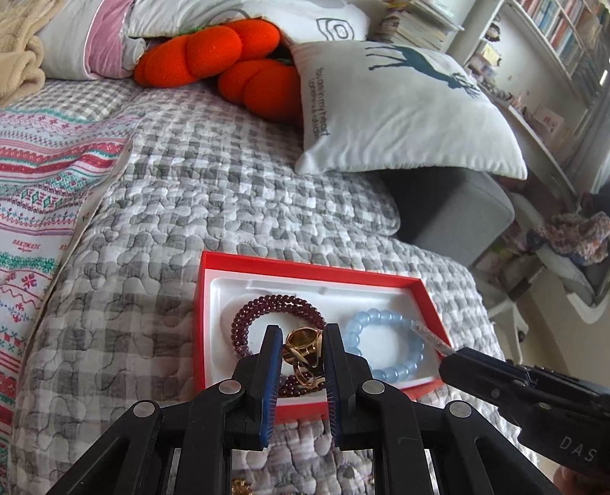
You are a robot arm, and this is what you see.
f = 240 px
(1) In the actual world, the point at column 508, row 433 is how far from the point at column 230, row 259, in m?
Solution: 0.355 m
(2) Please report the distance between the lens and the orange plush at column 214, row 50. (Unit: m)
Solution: 0.439 m
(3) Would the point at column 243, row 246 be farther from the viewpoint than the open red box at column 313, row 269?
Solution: Yes
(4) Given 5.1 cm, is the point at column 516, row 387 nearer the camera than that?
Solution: No
